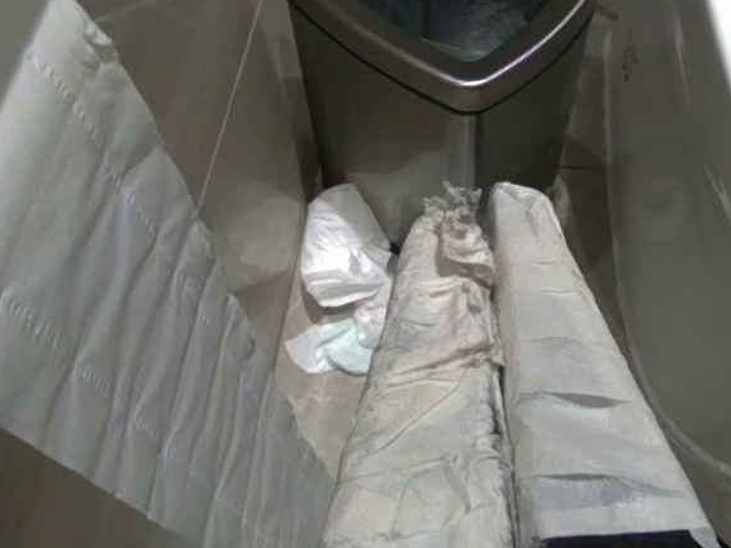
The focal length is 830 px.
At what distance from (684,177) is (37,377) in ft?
1.412

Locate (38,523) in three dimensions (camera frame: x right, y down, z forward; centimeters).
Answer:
(-16.3, 12.5, 42.0)

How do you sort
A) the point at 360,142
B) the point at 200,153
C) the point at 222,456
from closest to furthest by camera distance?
the point at 222,456, the point at 200,153, the point at 360,142

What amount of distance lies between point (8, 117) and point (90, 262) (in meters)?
0.049

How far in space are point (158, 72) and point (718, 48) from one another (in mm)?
323

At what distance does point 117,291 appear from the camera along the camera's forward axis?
0.820 feet

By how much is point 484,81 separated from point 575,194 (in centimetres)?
35.5

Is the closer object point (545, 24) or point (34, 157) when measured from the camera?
point (34, 157)

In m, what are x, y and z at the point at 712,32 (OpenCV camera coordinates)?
(0.195, -0.136, 0.446)

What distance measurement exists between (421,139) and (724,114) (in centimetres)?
30.2

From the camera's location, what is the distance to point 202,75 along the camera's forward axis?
567 millimetres

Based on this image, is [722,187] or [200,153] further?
[200,153]

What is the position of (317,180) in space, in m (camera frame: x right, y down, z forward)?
(-0.051, -0.106, 0.923)

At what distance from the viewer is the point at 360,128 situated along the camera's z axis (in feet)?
2.486

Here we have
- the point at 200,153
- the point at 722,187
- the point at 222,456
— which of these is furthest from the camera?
the point at 200,153

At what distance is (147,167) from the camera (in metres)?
0.259

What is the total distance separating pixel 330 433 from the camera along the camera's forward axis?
794 mm

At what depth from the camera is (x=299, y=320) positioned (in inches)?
33.71

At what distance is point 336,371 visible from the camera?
0.839m

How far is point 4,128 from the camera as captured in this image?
19.8cm

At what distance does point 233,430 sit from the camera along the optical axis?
364 mm

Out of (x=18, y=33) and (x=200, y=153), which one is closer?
(x=18, y=33)

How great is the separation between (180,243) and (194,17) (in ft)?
0.978
